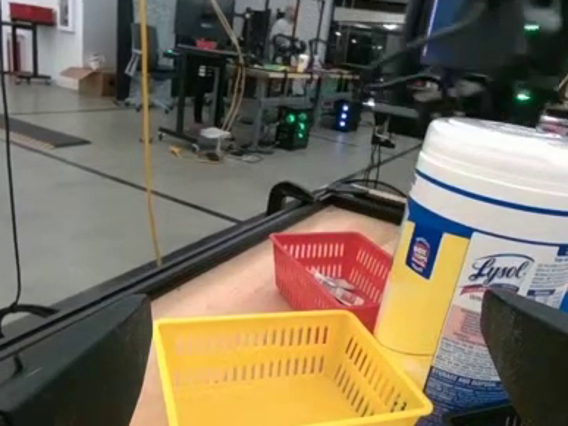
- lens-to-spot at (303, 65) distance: 13.3 feet
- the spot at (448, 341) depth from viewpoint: 0.9 feet
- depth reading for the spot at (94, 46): 15.2 feet
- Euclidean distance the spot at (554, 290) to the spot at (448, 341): 0.2 feet
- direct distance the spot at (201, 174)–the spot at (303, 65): 5.0 feet
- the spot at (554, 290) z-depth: 0.9 feet
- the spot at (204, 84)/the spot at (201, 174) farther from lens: the spot at (204, 84)
